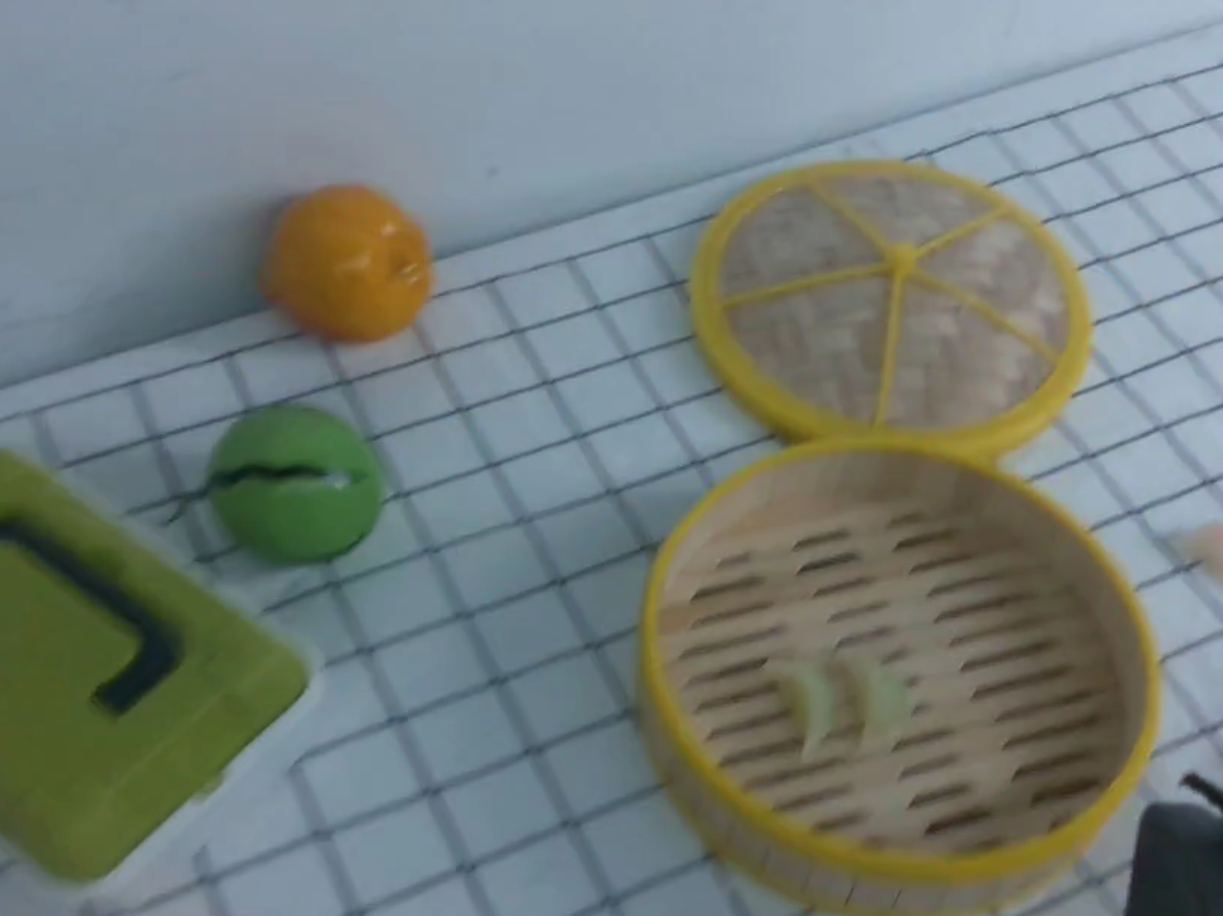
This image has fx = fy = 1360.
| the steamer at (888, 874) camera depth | 0.524 m |
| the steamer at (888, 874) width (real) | 0.216 m |
